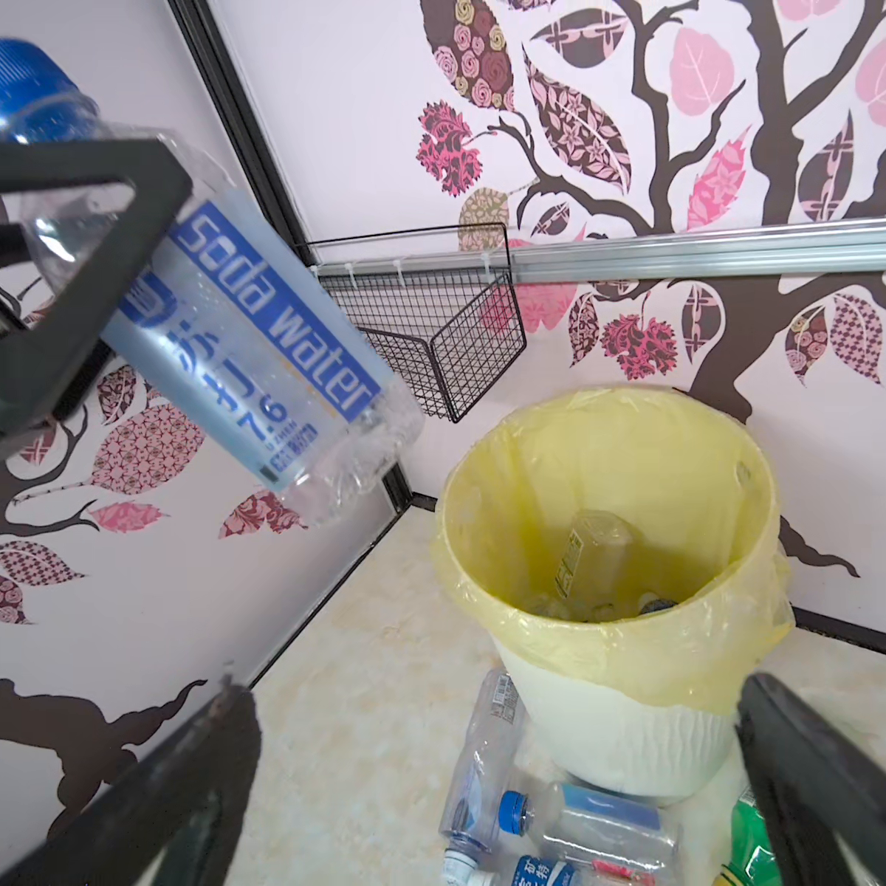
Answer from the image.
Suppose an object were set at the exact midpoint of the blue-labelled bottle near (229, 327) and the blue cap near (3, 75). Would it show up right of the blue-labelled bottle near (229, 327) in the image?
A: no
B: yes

A

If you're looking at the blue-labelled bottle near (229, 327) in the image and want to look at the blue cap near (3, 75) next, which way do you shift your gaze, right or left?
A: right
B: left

B

